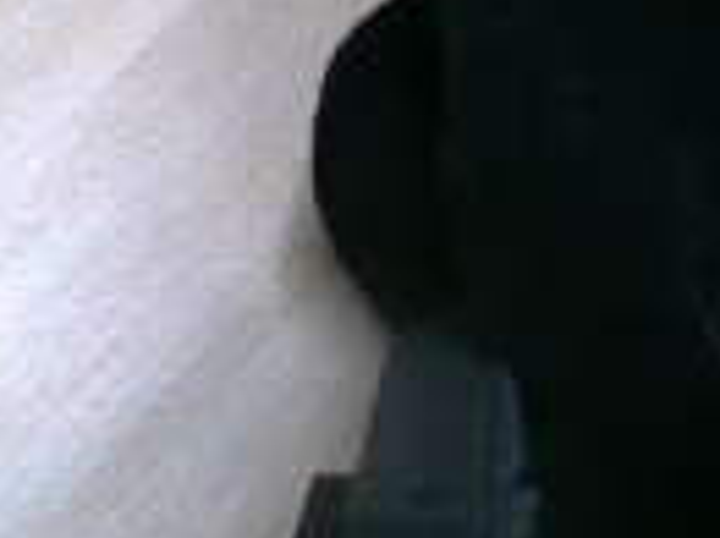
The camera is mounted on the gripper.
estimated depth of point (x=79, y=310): 0.11 m
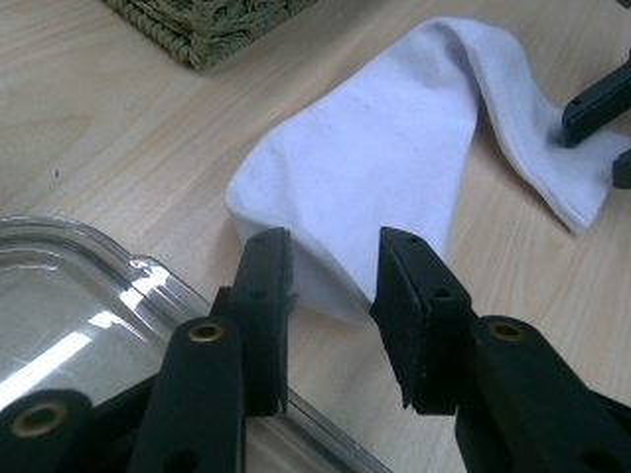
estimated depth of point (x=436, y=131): 0.19 m
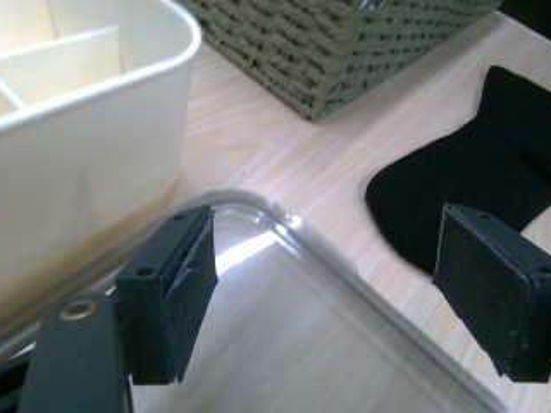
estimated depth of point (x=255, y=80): 0.25 m
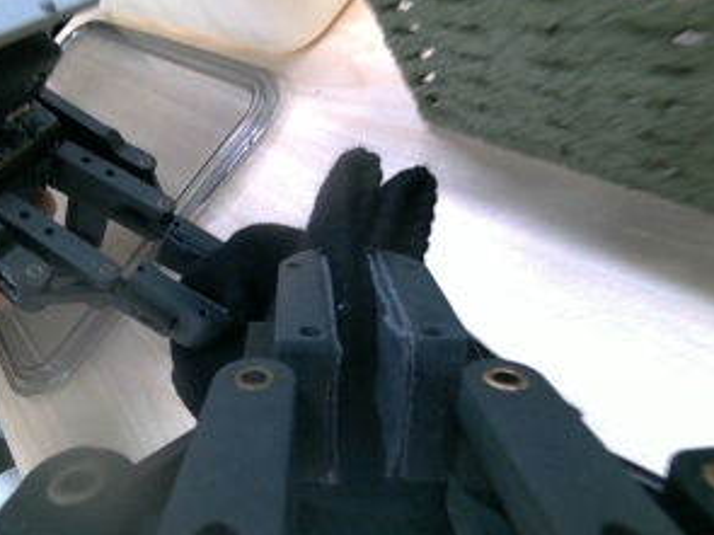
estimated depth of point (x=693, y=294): 0.15 m
